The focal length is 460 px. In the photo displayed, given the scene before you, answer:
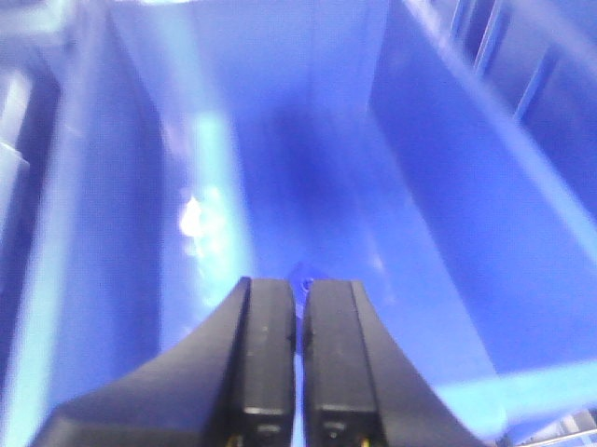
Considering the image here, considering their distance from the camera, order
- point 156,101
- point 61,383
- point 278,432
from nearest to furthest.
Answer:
point 278,432 < point 61,383 < point 156,101

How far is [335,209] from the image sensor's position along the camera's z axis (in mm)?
524

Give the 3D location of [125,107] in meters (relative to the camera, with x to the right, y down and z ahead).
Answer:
(-0.173, -0.103, 0.499)

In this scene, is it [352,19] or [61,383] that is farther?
[352,19]

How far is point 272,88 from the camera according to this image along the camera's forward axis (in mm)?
600

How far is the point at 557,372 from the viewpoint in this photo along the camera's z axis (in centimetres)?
23.8

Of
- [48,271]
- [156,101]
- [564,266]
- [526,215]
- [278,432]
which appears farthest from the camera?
[156,101]

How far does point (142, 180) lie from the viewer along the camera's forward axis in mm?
521

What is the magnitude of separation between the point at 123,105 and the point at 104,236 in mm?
190

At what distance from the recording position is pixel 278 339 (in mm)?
96

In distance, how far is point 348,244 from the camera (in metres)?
0.49

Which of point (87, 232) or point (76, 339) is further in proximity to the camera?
point (87, 232)

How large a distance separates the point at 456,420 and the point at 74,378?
0.830 ft

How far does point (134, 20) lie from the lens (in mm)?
511

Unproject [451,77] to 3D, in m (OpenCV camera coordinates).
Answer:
(0.150, -0.115, 0.425)

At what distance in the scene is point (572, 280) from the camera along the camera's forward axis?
304 millimetres

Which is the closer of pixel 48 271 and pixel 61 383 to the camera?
pixel 61 383

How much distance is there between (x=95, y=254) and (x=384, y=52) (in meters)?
0.41

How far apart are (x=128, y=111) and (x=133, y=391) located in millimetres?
487

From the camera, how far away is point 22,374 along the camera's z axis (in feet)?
0.76

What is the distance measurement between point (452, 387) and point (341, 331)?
0.562 feet

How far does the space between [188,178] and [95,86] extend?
0.554 feet

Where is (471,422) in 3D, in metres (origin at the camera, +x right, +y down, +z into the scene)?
(0.088, 0.105, 0.224)
